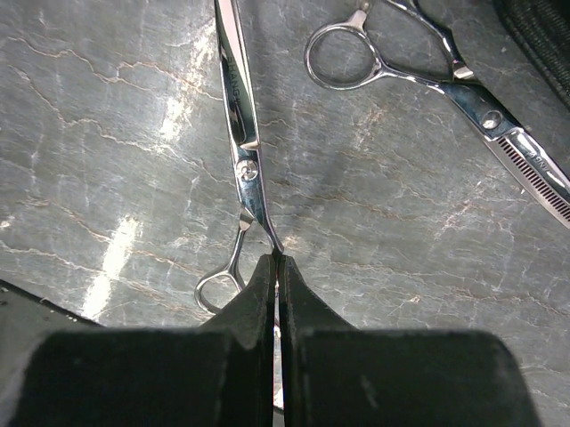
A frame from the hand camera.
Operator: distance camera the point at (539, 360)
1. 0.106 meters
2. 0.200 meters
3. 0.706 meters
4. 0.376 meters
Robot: 2
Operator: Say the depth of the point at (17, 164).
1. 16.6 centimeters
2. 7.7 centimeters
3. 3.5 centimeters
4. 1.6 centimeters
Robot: 1
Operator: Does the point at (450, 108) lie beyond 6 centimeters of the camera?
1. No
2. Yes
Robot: 2
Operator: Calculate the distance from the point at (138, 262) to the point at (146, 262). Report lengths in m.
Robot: 0.005 meters
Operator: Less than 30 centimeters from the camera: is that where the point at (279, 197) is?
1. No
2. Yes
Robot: 2
